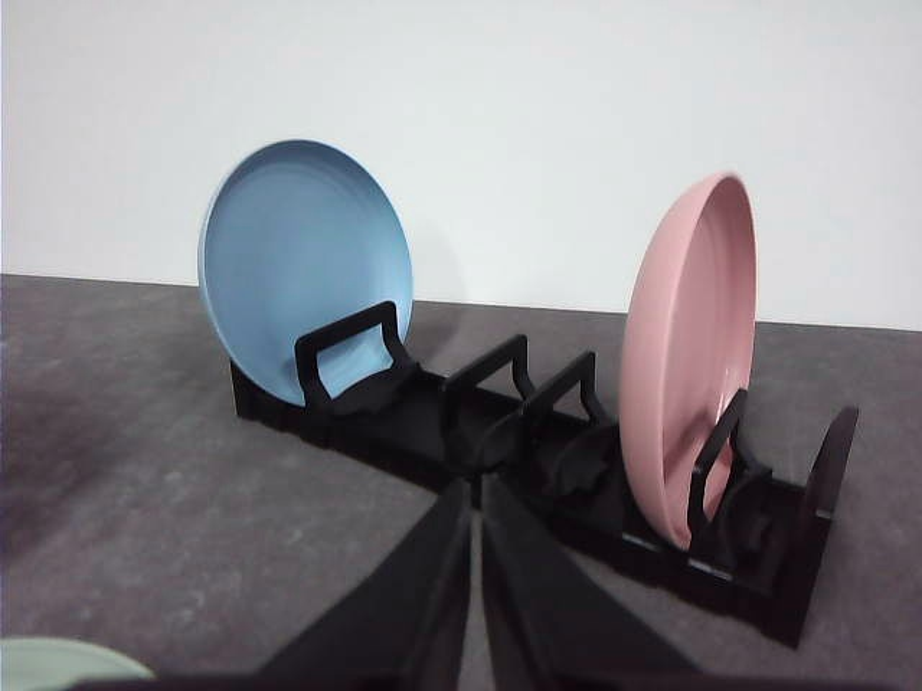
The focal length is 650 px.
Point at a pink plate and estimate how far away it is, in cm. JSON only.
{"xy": [686, 356], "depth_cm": 39.3}
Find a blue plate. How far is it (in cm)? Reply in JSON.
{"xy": [303, 248], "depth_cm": 50.7}
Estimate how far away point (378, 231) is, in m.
0.56
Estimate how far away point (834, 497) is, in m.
0.30
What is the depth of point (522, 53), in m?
0.66
